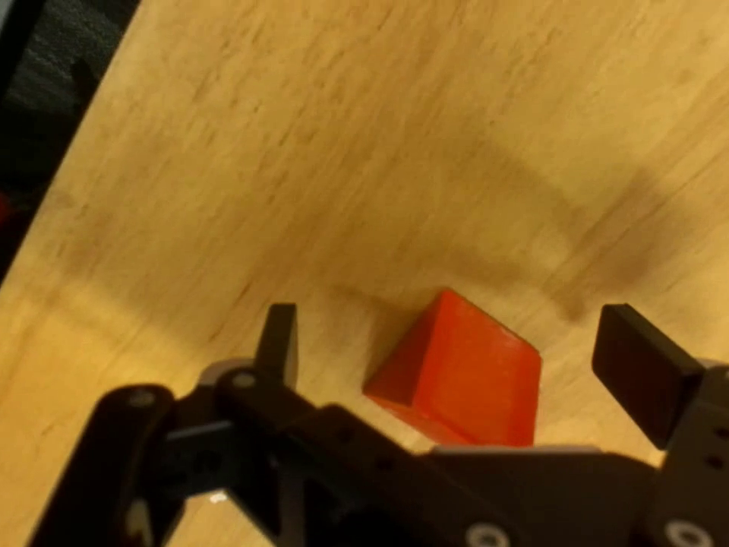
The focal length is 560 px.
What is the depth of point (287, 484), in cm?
9.6
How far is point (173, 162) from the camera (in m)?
0.165
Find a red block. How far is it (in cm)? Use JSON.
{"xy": [456, 381], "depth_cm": 15.5}
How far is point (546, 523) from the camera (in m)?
0.080
